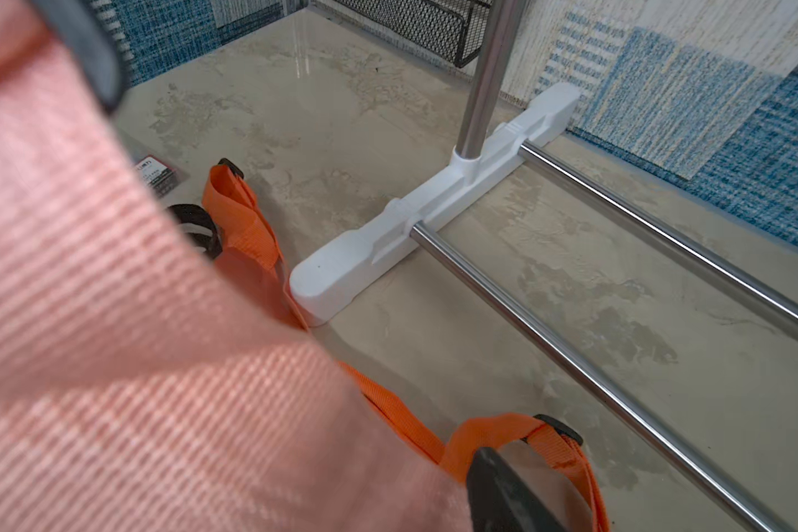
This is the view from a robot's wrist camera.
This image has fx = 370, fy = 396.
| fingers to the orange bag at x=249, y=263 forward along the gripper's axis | 201 millimeters |
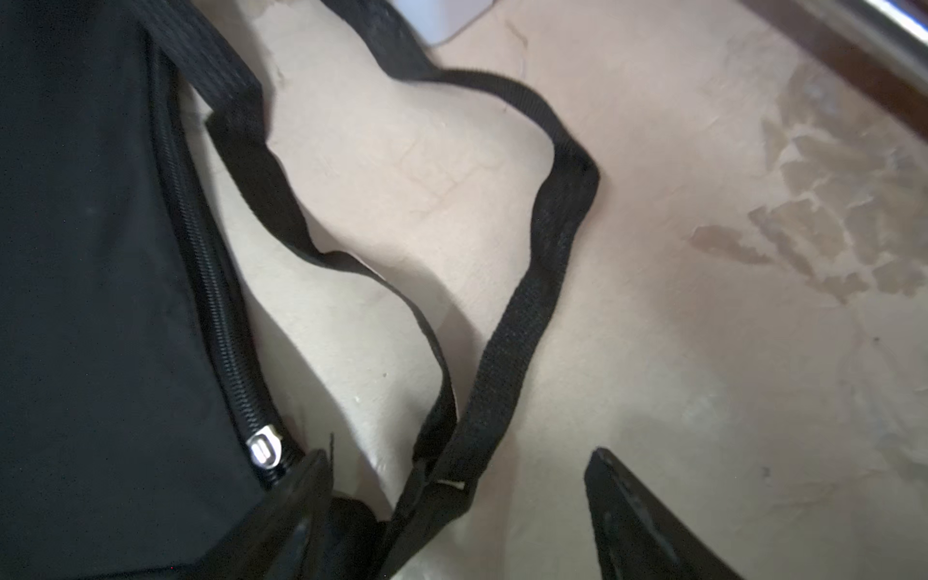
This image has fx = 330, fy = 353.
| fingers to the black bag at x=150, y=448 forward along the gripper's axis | 17 millimeters |
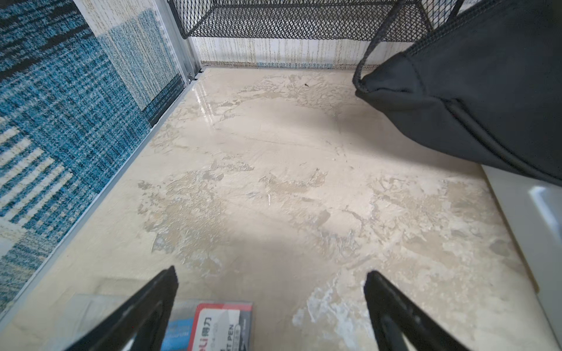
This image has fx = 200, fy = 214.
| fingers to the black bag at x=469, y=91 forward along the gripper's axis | 51 millimeters |
